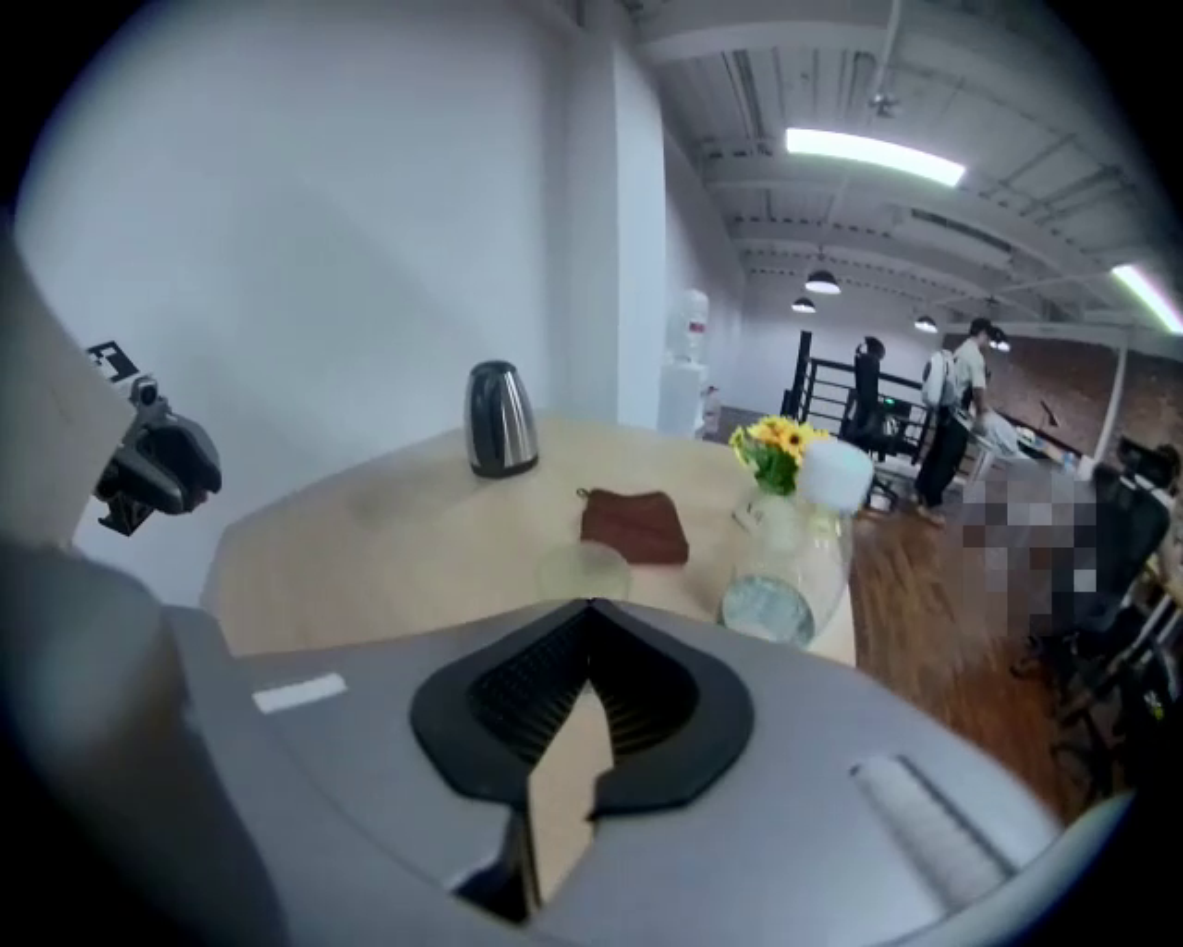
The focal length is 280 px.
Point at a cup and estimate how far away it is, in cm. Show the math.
Position in the image: (586, 570)
Opposite edges: (535, 571), (631, 568)
Span in pixels = √((631 - 535)² + (571 - 568)²) = 96 px
True span ≈ 8.2 cm
Depth = focal length · true span / span in pixels = 280 · 8.2 / 96 = 23.9 cm
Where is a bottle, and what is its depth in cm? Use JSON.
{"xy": [779, 557], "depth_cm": 12.4}
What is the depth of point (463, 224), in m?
0.654
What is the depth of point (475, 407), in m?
0.480
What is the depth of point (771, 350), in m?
4.583
